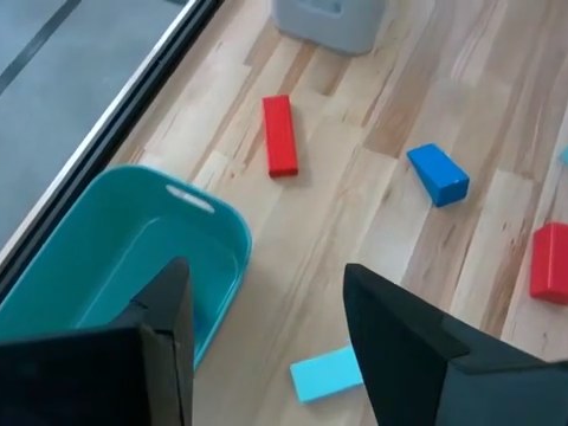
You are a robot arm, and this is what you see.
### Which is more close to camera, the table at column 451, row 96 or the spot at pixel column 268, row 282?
spot at pixel column 268, row 282

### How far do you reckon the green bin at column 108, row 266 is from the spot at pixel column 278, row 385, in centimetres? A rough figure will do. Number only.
19

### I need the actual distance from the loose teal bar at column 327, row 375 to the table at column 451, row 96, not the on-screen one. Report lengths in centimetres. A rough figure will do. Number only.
31

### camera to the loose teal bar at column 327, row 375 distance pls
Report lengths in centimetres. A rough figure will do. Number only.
31

